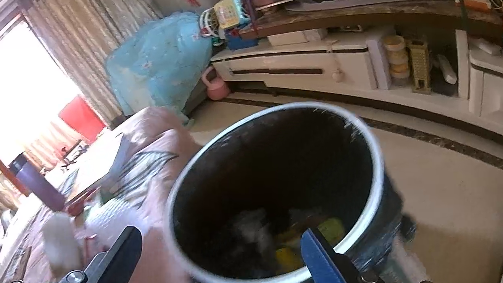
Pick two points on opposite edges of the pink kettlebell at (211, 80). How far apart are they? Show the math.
Actual size ~ 23.7 cm
Opposite edges: (205, 69), (222, 99)
Apparent size = sqrt((222 - 205)**2 + (99 - 69)**2) = 34 px
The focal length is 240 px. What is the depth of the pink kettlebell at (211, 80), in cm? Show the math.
Depth = focal length * actual size / apparent size = 240 * 23.7 / 34 = 167.3 cm
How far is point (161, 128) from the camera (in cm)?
54.4
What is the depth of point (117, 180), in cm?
42.0
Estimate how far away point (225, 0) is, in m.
1.136
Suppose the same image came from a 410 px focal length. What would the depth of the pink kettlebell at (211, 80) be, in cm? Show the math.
Depth = focal length * actual size / apparent size = 410 * 23.7 / 34 = 285.8 cm
